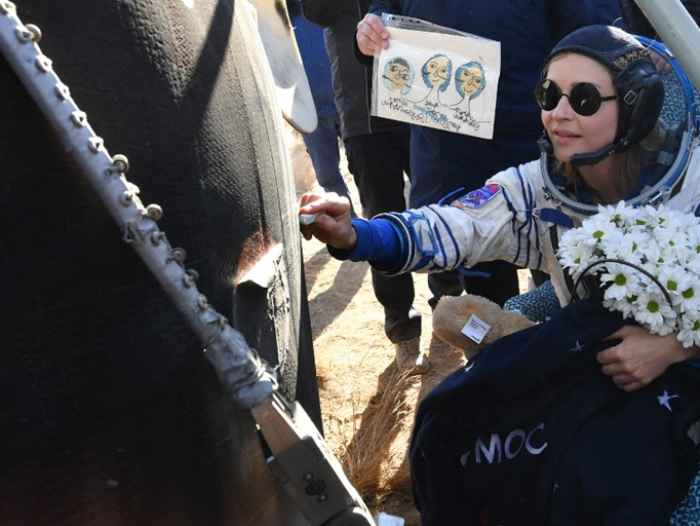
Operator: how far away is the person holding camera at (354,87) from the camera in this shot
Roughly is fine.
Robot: 3.4 m
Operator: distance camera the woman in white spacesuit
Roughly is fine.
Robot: 2.1 m
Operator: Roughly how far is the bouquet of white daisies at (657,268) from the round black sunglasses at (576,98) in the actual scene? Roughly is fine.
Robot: 0.4 m
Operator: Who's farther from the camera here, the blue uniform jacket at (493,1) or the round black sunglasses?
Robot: the blue uniform jacket
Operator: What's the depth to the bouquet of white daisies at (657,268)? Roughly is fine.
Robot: 1.8 m
